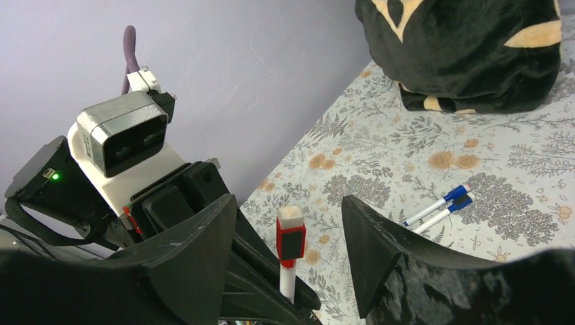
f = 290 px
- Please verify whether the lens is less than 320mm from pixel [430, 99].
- nope
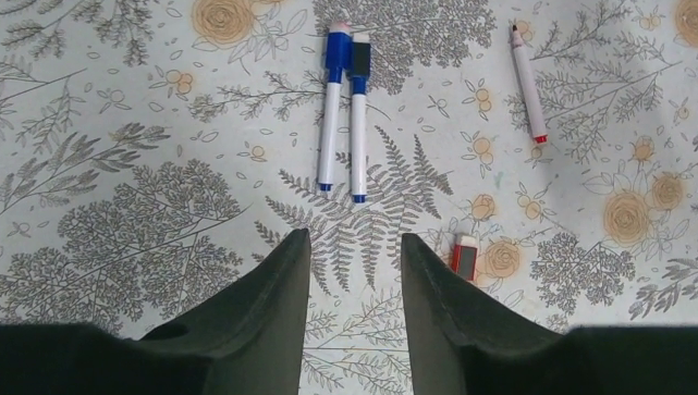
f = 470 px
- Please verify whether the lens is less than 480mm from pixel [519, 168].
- yep
